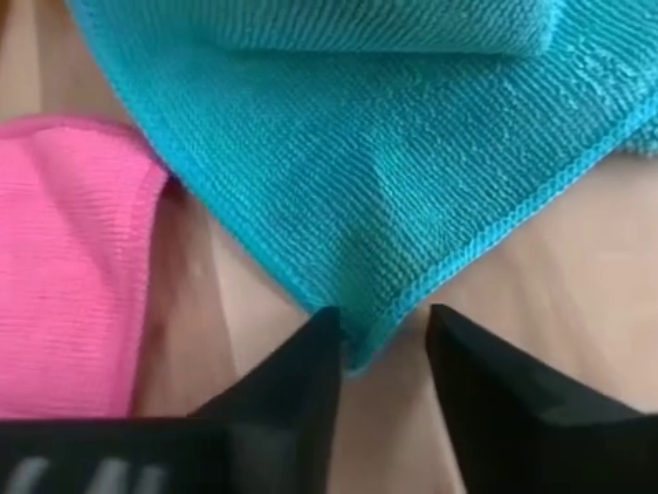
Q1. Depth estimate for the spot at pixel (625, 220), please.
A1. 10.4 centimeters

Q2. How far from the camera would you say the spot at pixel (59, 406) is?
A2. 9.2 centimeters

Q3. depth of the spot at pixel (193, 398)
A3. 10.5 centimeters

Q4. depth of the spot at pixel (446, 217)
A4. 9.6 centimeters

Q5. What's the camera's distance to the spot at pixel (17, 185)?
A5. 11.0 centimeters

